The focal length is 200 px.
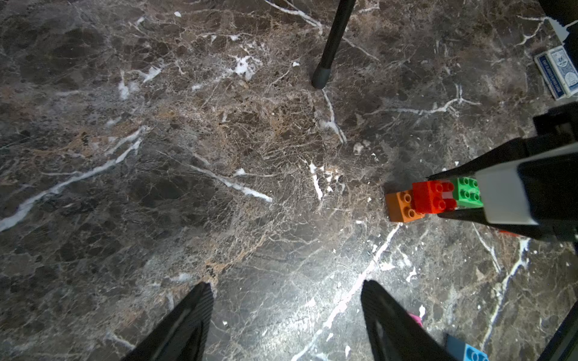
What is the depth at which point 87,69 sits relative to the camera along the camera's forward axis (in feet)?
0.603

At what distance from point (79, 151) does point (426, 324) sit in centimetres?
38.3

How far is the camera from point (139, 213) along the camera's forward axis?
0.569 feet

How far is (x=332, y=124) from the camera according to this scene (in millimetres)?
244

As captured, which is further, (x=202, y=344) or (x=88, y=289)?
(x=88, y=289)

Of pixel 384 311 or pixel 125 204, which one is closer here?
pixel 384 311

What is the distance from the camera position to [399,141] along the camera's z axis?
0.269m

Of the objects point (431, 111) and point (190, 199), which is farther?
point (431, 111)

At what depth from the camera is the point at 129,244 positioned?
6.60 inches

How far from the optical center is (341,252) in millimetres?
217

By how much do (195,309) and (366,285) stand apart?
7.4 cm

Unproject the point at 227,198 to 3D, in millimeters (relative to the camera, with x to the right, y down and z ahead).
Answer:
(-55, 21, 195)

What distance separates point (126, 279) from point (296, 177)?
16.9 cm

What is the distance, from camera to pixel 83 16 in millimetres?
191

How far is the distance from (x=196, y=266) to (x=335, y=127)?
20.2cm

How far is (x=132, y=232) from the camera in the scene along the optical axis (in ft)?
0.557

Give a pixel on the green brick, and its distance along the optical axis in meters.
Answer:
(467, 194), 0.255 meters

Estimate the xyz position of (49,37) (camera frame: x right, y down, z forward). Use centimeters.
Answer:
(-21.0, -11.5, 18.0)
